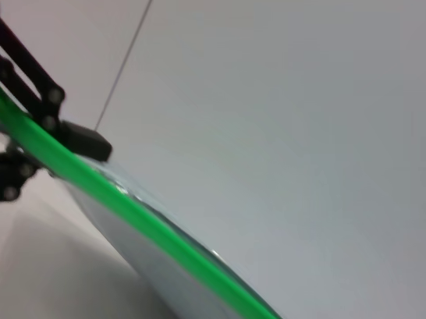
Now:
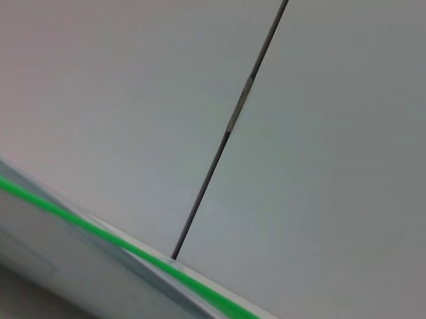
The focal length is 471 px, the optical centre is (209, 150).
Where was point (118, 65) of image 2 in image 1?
[351, 193]
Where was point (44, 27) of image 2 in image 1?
[280, 149]
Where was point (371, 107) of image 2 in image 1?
out of view
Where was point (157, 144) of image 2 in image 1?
[387, 279]
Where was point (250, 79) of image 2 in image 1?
out of view
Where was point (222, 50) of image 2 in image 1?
out of view
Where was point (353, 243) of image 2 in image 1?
out of view
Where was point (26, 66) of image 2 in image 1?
[258, 182]
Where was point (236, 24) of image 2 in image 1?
out of view
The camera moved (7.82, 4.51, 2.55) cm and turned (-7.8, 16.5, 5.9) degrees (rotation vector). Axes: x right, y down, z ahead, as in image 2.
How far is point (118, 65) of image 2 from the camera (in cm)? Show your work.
Same point in image 1: (351, 193)
Lens distortion: small
Corrected for the turn = (351, 193) rotated by (7.8, -16.5, -5.9) degrees = (211, 121)
Shift in x = 211 - 118 = 93 px
Pixels from centre = 211 - 209 = 2 px
Depth = (focal length * move right - pixels from centre * move ahead) / shift = (471 * 7.82 - 2 * 2.55) / 93 = (3683.22 - 5.1) / 93 = 3678.12 / 93 = 39.5 cm
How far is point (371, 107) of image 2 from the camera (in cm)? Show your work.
Same point in image 1: out of view, so can't triangulate
Depth by eye ~ 36.7 cm
